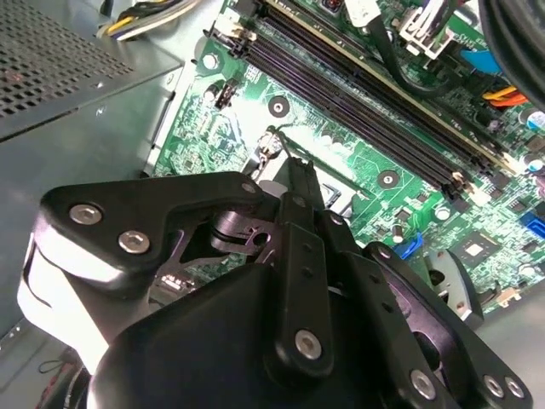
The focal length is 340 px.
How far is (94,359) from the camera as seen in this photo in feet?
0.213

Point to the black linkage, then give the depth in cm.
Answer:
(289, 282), 7.8 cm

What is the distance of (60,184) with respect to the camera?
0.450 feet

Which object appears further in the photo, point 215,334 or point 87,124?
point 87,124

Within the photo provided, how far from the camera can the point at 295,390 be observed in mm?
61

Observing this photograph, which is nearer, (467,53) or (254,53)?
(467,53)

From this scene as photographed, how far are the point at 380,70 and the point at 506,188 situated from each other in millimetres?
104

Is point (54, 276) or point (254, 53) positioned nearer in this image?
point (54, 276)

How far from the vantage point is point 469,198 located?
17.6cm

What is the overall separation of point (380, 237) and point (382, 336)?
5.85 inches

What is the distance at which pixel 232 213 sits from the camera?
0.355 feet

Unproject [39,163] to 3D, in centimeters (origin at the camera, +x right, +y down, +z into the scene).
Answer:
(-8.0, -1.3, 11.4)

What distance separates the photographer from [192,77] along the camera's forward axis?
189mm

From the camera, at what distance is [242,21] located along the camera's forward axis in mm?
160

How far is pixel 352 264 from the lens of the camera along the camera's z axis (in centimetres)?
9.8

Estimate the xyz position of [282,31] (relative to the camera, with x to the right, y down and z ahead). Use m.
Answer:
(0.005, -0.083, 0.162)

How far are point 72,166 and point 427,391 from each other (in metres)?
0.144

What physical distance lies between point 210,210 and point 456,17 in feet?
0.461
